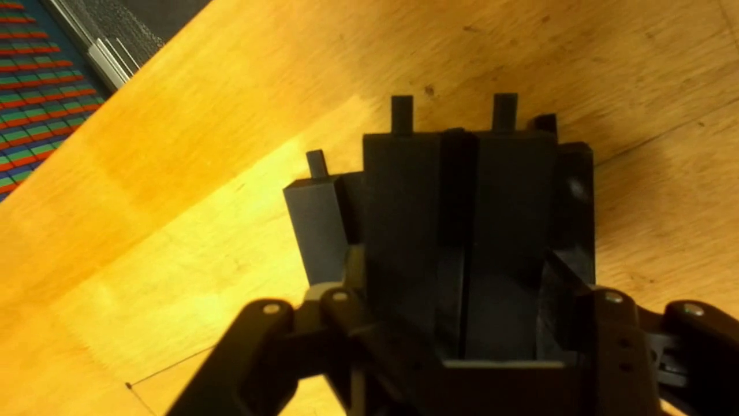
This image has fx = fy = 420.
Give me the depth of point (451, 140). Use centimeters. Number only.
14.9

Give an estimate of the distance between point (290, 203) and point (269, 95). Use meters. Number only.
0.050

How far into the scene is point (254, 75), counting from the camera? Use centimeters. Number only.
19.1

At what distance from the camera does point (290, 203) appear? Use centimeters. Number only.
19.5

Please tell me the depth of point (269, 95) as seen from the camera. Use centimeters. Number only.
19.3

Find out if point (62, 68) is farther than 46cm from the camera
Yes

